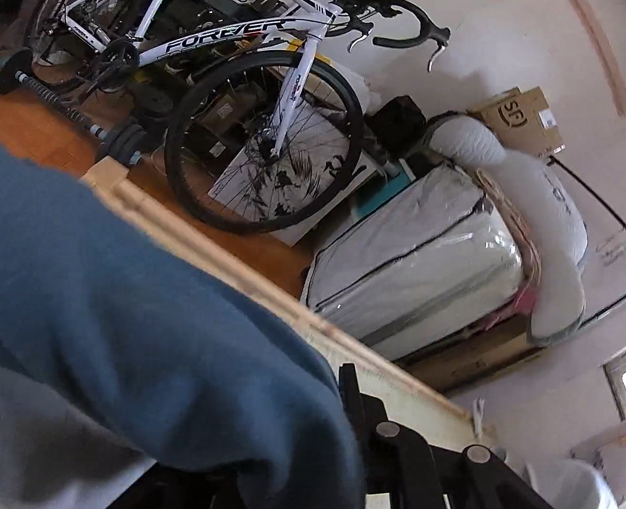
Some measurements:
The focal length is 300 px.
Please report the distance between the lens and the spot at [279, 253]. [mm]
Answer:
About 1138 millimetres from the camera.
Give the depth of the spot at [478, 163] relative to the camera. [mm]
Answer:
I'd estimate 750 millimetres.
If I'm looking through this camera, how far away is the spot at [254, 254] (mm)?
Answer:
It's roughly 1035 millimetres from the lens.
